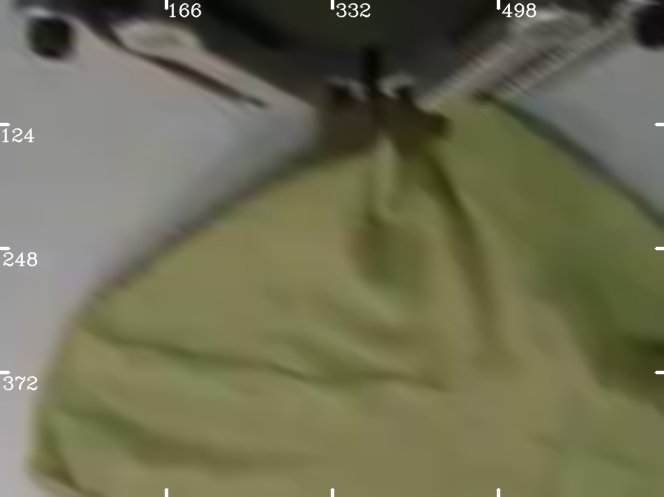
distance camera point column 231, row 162 approximately 256mm
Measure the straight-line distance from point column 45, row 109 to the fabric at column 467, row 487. approximately 221mm
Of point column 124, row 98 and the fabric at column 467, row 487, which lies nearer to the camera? point column 124, row 98
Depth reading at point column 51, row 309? approximately 312mm
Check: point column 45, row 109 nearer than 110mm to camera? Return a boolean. false
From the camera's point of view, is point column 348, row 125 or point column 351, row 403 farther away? point column 351, row 403
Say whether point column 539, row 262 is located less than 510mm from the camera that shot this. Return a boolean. true
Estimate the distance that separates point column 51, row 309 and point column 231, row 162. approximately 97mm
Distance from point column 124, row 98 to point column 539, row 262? approximately 122mm
